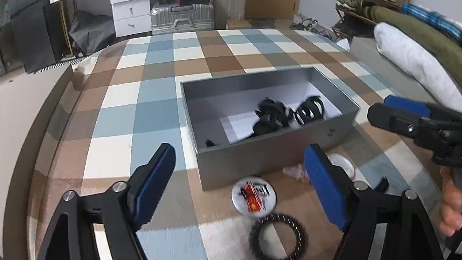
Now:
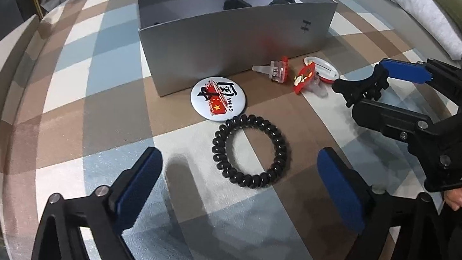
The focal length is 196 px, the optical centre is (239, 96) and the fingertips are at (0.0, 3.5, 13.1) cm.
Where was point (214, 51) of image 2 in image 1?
[253, 161]
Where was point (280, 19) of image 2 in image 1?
[310, 133]
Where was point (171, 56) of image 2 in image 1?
[219, 166]
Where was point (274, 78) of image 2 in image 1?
[300, 180]
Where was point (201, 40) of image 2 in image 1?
[244, 156]
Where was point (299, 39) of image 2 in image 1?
[323, 142]
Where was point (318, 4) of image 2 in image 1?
[343, 116]
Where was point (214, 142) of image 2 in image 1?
[251, 235]
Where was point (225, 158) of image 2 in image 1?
[258, 248]
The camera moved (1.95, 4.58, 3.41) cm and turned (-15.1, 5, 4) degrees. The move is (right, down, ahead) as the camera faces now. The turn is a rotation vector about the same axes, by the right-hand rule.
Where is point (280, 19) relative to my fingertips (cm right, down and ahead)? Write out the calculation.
In image 1: (310, 133)
Lens distortion: too large to triangulate
Depth ≈ 14.8 cm
Right of the camera ≈ 3.4 cm
Down from the camera ≈ -6.2 cm
Offset = (right, down, depth) - fingertips = (3.4, -6.2, 14.8) - (0.0, 3.5, 13.1) = (3.4, -9.7, 1.7) cm
Between the fingers? no
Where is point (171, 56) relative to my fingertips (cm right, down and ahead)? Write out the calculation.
In image 1: (219, 166)
Lens distortion: too large to triangulate
Depth ≈ 12.9 cm
Right of the camera ≈ -4.7 cm
Down from the camera ≈ -2.7 cm
Offset = (right, down, depth) - fingertips = (-4.7, -2.7, 12.9) - (0.0, 3.5, 13.1) = (-4.7, -6.2, -0.2) cm
Between the fingers? no
